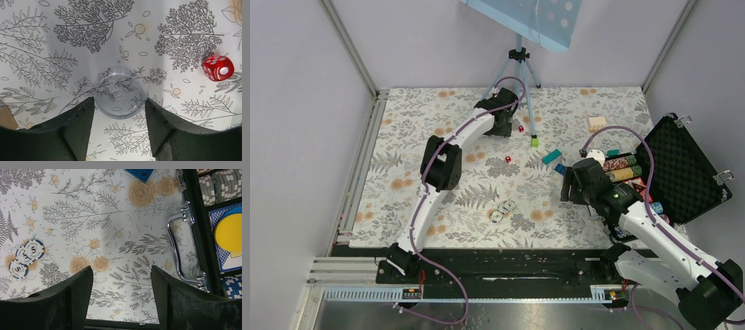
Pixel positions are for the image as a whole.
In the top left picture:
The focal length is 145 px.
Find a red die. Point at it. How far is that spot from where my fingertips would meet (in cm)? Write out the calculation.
Where the fingertips would meet: at (118, 100), depth ≈ 14.9 cm
Red die: at (219, 68), depth ≈ 12.1 cm
Ahead = object depth - fingertip depth = 12.1 - 14.9 = -2.8 cm
Right of the fingertips ≈ 8.5 cm
Down from the fingertips ≈ -3.0 cm
Straight-line distance = √(ahead² + right² + down²) = √((-2.8)² + 8.5² + (-3.0)²) = 9.4 cm
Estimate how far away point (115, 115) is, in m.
0.160
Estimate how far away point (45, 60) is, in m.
0.143
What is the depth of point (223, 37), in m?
0.129
